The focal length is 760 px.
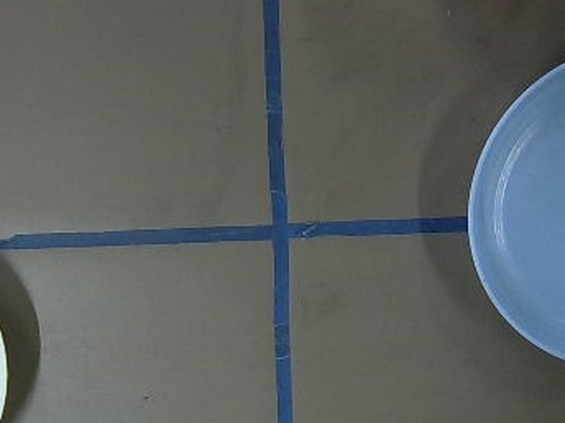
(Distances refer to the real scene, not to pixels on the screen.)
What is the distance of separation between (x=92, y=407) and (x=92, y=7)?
0.262 m

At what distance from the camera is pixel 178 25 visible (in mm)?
488

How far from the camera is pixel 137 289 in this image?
0.498 meters

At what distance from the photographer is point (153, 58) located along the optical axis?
489mm

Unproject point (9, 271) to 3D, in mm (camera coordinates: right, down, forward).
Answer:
(-181, 39, 494)

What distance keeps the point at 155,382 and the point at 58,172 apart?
15.3cm

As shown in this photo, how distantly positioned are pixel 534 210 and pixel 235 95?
0.202 metres

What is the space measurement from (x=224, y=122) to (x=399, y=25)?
0.408ft

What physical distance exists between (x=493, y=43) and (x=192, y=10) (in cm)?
18.8

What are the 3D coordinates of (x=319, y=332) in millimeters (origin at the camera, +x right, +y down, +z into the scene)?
(24, 80, 504)

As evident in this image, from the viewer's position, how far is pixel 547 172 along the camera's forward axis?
1.626 ft

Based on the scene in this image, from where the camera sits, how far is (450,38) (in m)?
0.494

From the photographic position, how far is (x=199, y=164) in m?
0.494

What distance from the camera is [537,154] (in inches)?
19.43

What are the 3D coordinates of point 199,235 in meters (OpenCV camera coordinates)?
(-0.054, 0.016, 0.497)

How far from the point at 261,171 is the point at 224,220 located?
0.132 ft

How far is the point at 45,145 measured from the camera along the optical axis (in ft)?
1.609

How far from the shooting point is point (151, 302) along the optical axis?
499 millimetres
